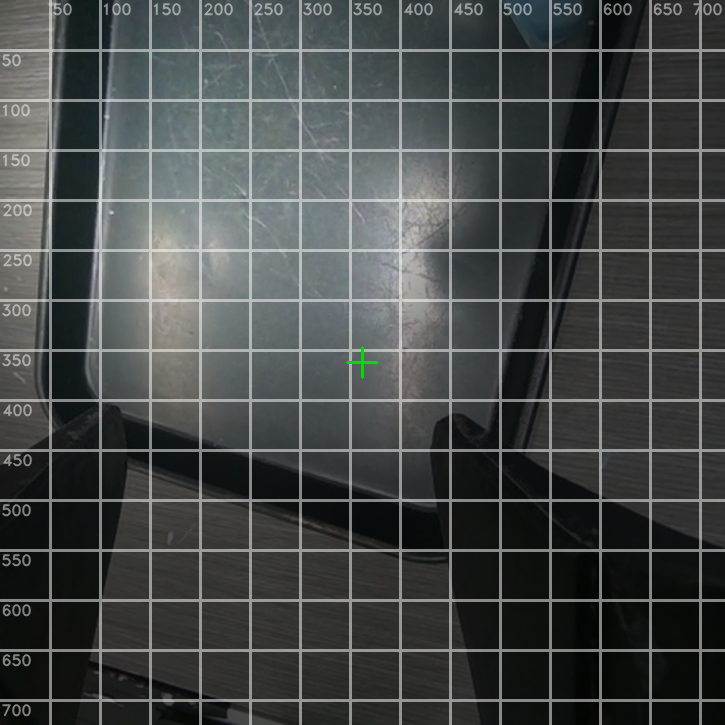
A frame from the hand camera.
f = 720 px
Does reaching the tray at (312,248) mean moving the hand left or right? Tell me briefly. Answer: Right for the tray at (312,248).
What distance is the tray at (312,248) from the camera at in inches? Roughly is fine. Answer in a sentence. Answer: The camera is 13 inches from the tray at (312,248).
